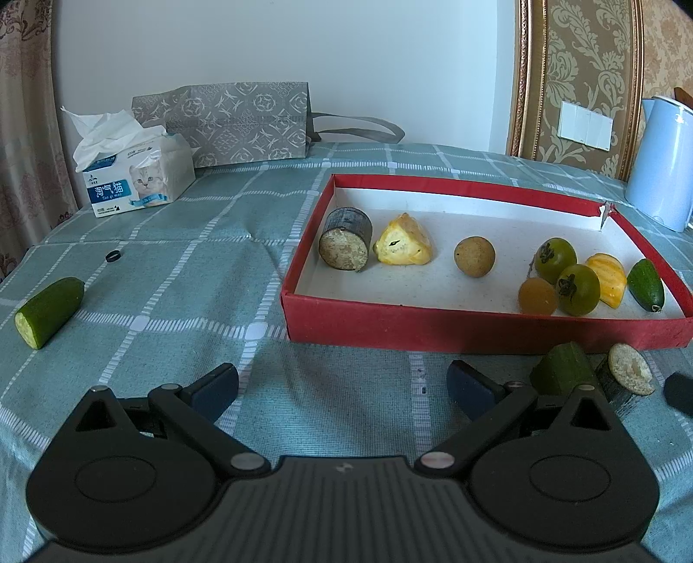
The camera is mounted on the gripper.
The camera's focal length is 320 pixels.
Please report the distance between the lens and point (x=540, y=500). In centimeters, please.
The camera is 4.2cm from point (x=540, y=500).
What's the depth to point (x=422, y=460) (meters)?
I'd estimate 0.060m.
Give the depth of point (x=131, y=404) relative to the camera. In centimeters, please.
It's 8.1cm away.
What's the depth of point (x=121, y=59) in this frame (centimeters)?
55.0cm, roughly.
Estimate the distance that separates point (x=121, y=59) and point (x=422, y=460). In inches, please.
About 40.5in, straight-line.
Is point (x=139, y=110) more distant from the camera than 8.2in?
yes
